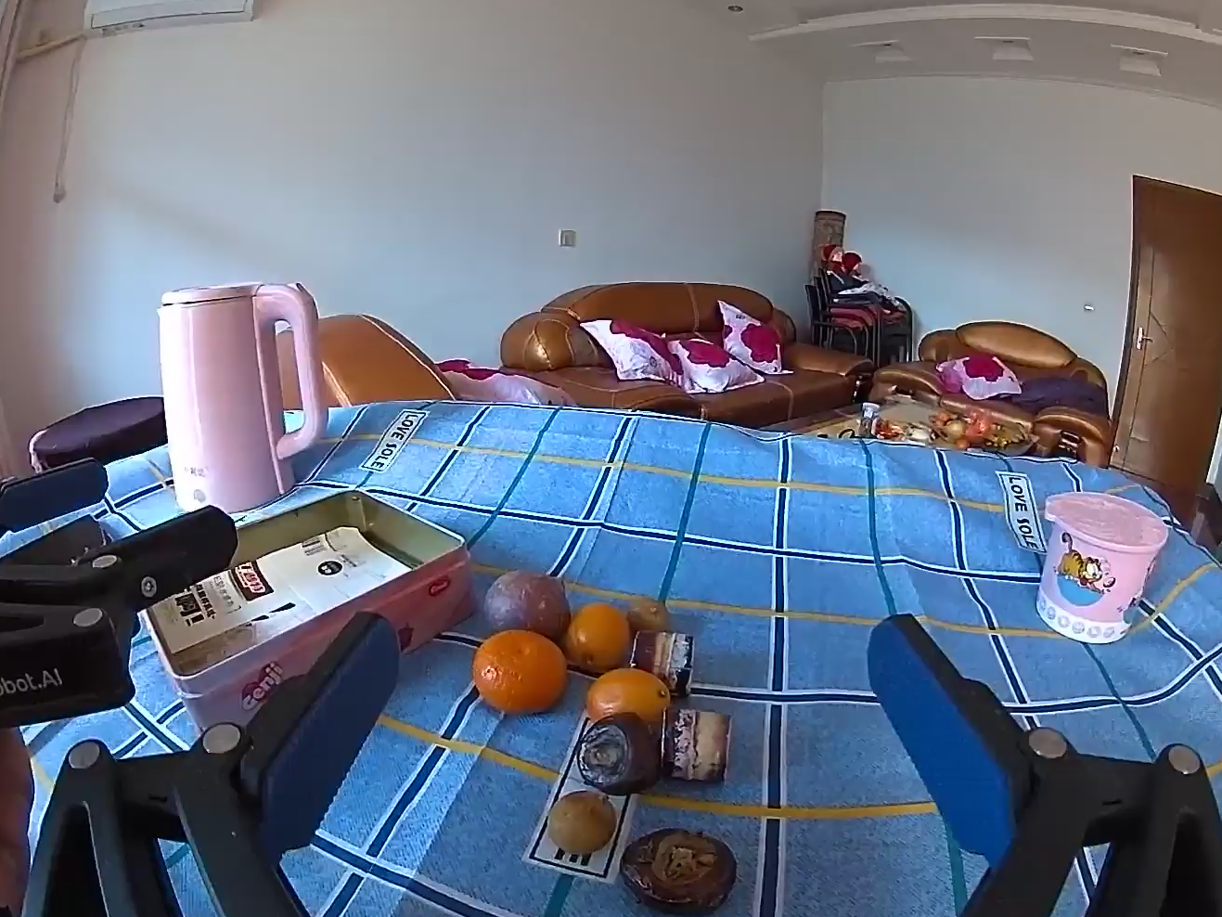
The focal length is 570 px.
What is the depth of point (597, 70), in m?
2.668
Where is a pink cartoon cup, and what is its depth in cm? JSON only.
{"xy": [1106, 544], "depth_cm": 27.0}
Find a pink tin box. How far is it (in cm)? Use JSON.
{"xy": [225, 678], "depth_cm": 20.3}
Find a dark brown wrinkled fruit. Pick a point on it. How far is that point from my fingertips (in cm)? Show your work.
Where the fingertips would meet: at (635, 609), depth ≈ 12.9 cm
Dark brown wrinkled fruit: at (523, 599), depth ≈ 29.4 cm
Ahead = object depth − fingertip depth = 29.4 − 12.9 = 16.5 cm
Right of the fingertips ≈ -5.8 cm
Down from the fingertips ≈ 4.1 cm
Total distance = √(ahead² + right² + down²) = √(16.5² + (-5.8)² + 4.1²) = 18.0 cm
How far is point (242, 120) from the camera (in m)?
1.630
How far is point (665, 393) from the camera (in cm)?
235.8
